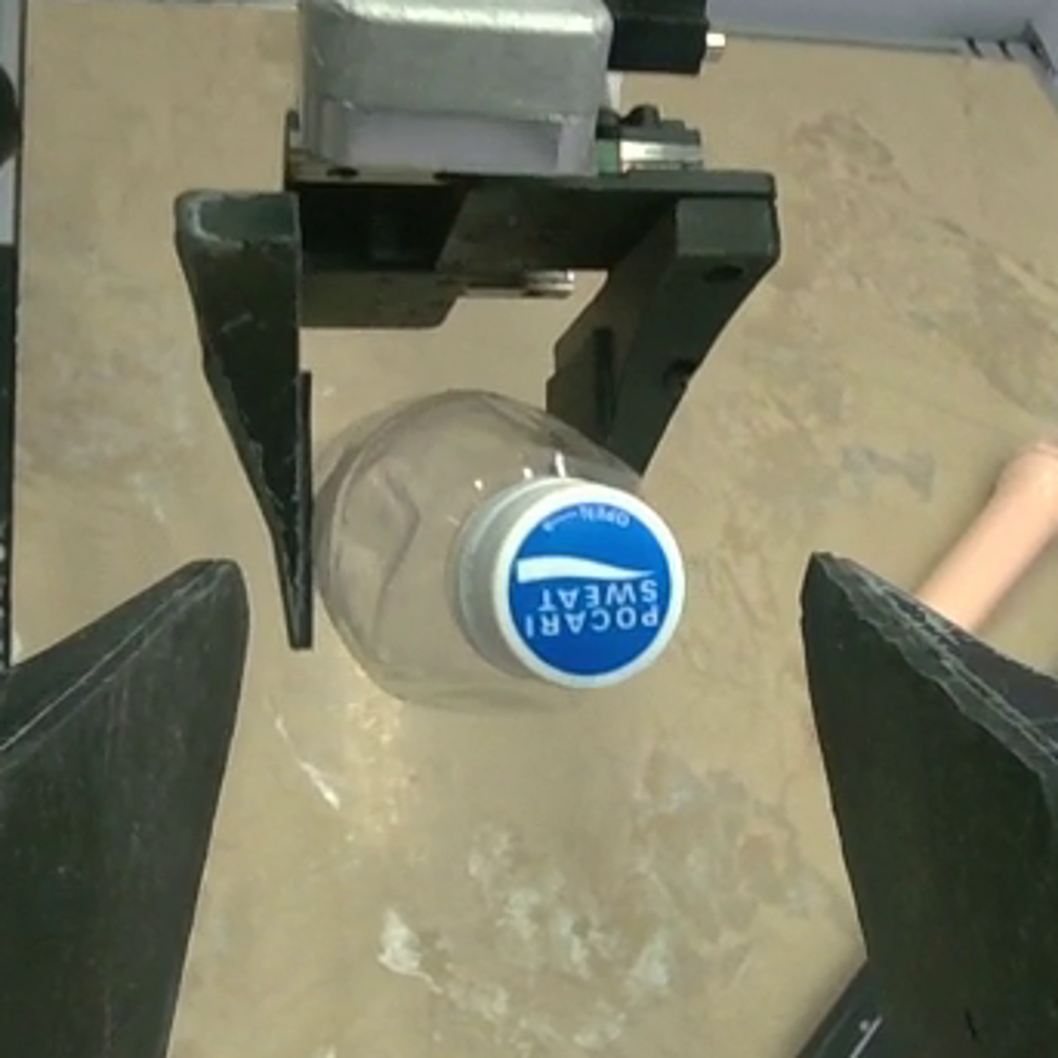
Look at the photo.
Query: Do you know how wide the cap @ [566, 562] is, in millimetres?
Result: 33 mm
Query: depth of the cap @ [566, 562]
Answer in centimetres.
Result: 17.0 cm
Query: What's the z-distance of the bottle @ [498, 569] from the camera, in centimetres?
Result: 16.8 cm
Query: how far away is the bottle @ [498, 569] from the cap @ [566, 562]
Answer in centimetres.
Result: 1.0 cm
